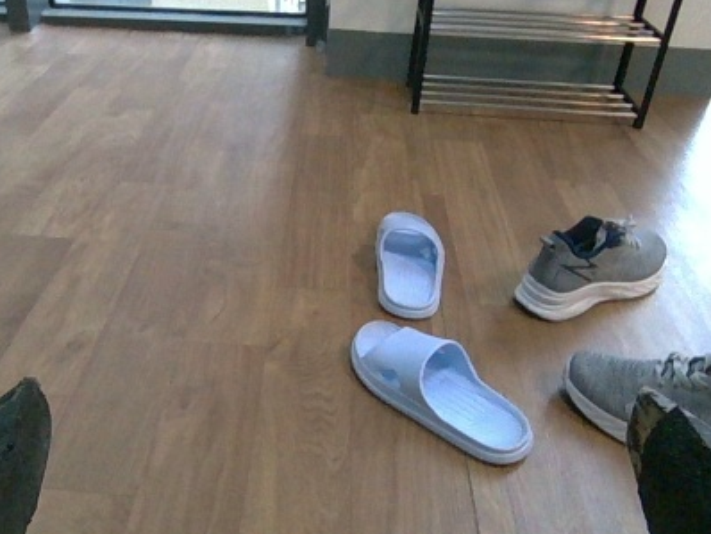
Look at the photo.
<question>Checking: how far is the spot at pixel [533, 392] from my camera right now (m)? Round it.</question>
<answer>0.8</answer>
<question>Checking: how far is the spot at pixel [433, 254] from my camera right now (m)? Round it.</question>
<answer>1.0</answer>
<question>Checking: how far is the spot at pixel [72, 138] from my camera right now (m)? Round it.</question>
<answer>1.4</answer>
